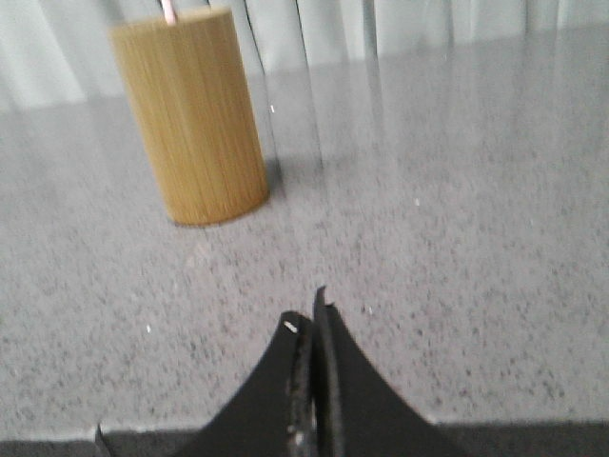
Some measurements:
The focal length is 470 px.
From the fingertips, the distance to the cylinder at (193, 115) comes to 21.6cm.
